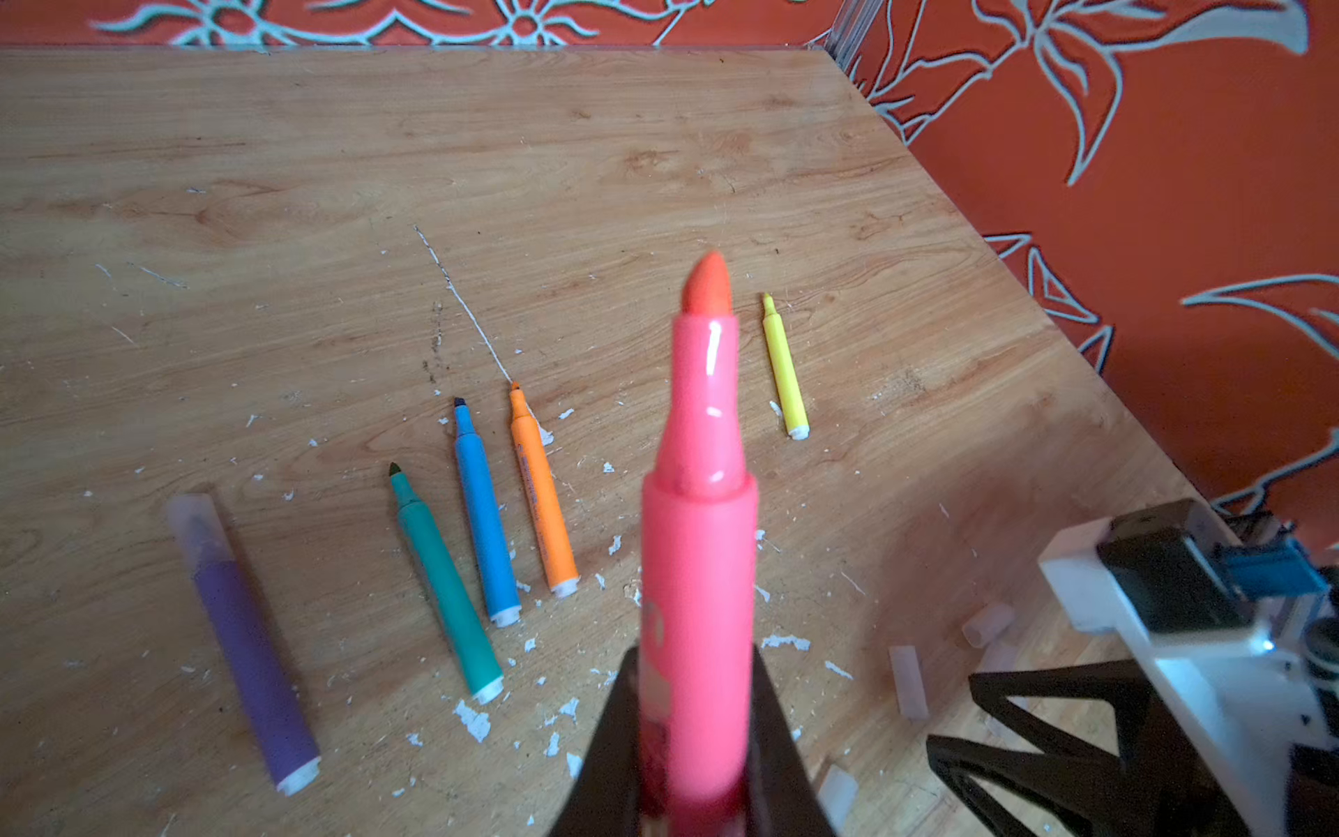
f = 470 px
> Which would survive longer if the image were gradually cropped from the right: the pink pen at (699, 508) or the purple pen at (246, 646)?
the purple pen
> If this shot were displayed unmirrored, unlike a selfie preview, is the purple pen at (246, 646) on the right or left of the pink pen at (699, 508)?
left
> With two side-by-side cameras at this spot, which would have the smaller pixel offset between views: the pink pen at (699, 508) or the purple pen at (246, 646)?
the purple pen
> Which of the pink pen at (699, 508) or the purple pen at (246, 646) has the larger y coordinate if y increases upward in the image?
the pink pen
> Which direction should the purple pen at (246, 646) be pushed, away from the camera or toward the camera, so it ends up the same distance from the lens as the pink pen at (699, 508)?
toward the camera
